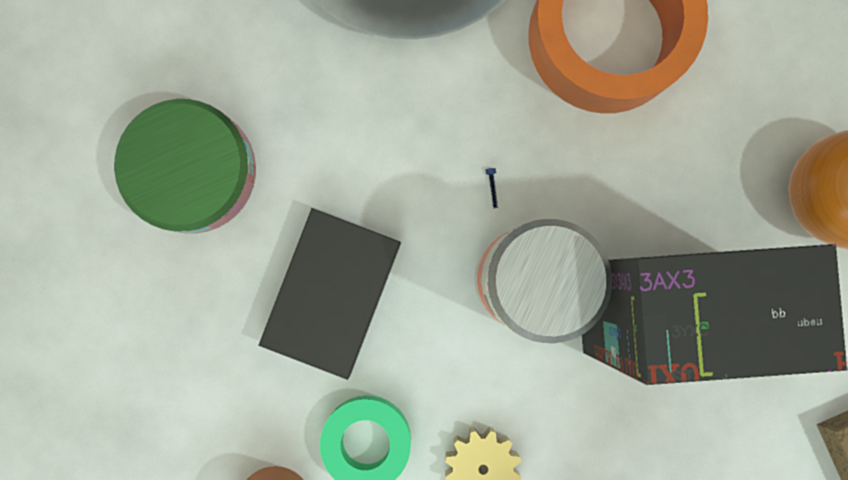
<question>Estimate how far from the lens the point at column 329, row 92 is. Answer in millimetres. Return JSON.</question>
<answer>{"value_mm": 567}</answer>
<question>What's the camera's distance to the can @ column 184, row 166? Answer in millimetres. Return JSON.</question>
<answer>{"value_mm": 530}</answer>
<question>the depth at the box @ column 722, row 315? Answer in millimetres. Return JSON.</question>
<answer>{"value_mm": 402}</answer>
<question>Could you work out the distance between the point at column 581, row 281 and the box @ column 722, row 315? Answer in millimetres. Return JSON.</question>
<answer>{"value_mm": 73}</answer>
